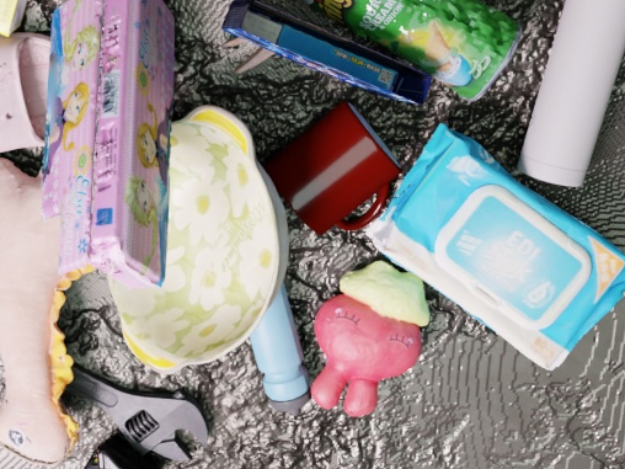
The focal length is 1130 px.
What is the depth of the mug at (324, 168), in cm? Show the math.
Opposite edges: (293, 211), (383, 141)
Actual size ≈ 9.1 cm
Size in pixels = sqrt((383 - 293)^2 + (211 - 141)^2) = 114 px
Distance = focal length * actual size / size in pixels = 1130 * 9.1 / 114 = 90.2 cm
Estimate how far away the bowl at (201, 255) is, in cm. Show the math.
Opposite edges: (244, 124), (147, 367)
Actual size ≈ 20.8 cm
Size in pixels = sqrt((244 - 147)^2 + (367 - 124)^2) = 262 px
Distance = focal length * actual size / size in pixels = 1130 * 20.8 / 262 = 89.7 cm
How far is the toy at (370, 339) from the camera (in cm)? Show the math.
Opposite edges: (369, 263), (369, 413)
Actual size ≈ 12.6 cm
Size in pixels = 413 - 263 = 150 px
Distance = focal length * actual size / size in pixels = 1130 * 12.6 / 150 = 94.9 cm
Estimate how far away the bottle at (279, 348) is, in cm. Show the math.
Opposite edges: (268, 307), (297, 412)
Actual size ≈ 9.2 cm
Size in pixels = sqrt((297 - 268)^2 + (412 - 307)^2) = 109 px
Distance = focal length * actual size / size in pixels = 1130 * 9.2 / 109 = 95.4 cm
